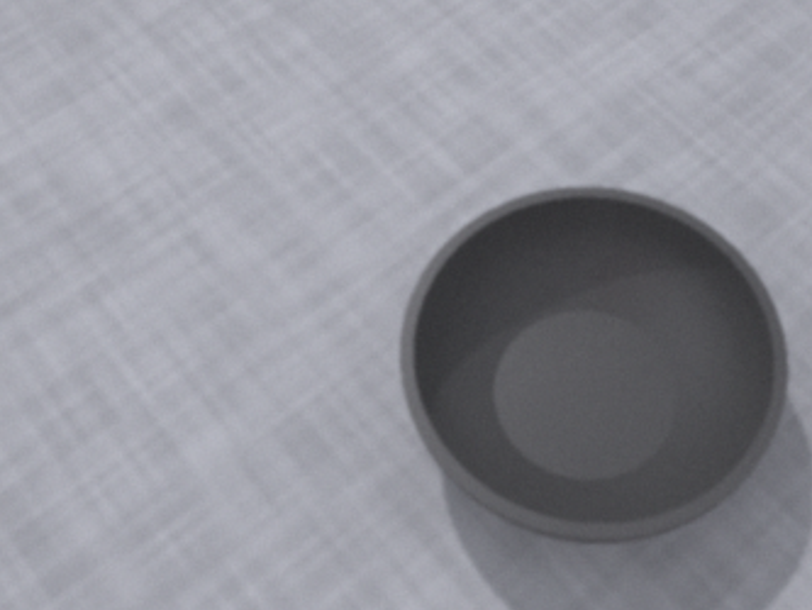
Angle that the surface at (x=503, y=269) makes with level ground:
50°
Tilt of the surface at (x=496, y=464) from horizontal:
39°
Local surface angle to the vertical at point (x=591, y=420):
90°
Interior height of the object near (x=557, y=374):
1.1 inches
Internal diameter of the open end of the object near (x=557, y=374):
3.5 inches
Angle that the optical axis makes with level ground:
62°
